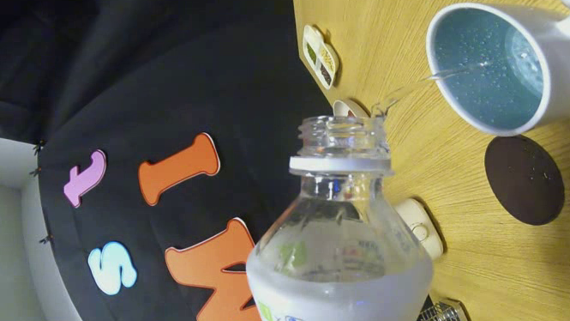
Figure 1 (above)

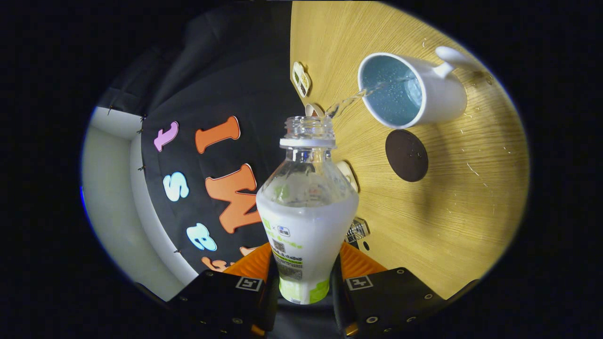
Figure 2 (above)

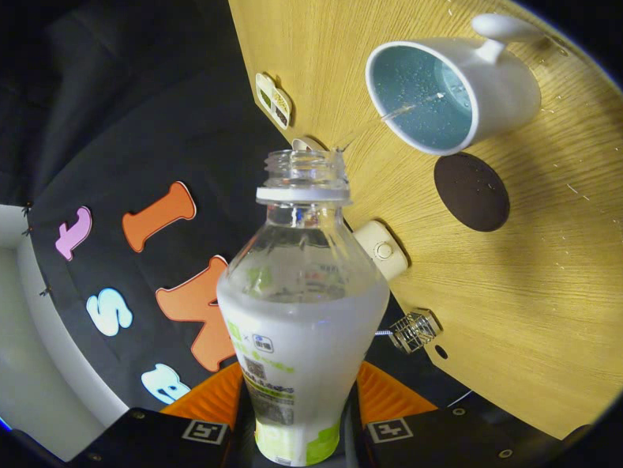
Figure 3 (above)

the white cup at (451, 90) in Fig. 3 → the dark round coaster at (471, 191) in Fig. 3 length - 12.7 cm
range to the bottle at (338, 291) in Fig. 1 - 6.1 cm
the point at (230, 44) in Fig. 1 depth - 92.1 cm
